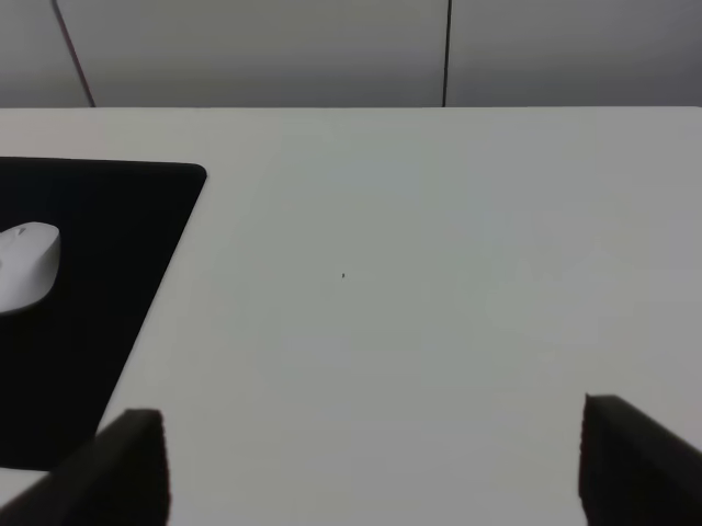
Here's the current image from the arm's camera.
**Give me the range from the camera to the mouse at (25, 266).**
0.518 meters

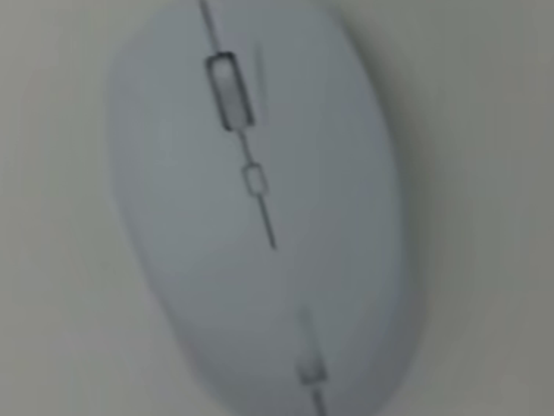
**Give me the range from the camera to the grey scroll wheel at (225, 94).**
0.186 meters

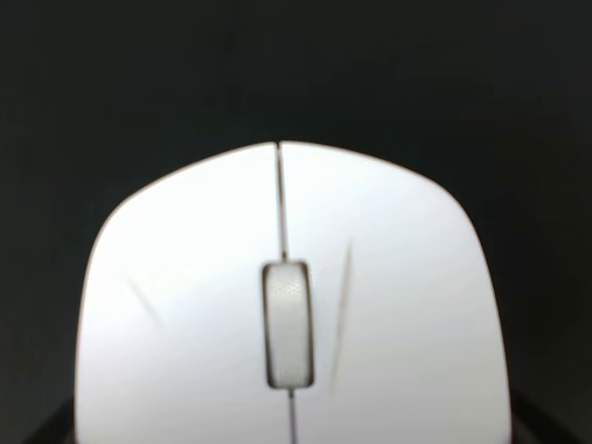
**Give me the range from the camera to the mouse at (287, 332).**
0.101 meters

